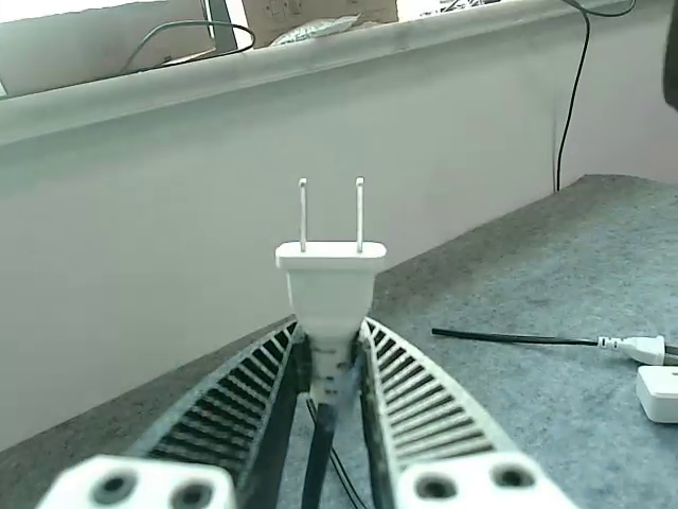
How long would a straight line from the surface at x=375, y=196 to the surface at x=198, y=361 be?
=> ~26.2 centimetres
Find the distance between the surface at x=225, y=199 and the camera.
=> ~47.3 centimetres
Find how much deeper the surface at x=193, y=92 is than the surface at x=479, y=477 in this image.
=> ~34.1 centimetres
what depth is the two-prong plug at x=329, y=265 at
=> ~11.6 centimetres
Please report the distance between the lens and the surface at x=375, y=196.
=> ~55.3 centimetres
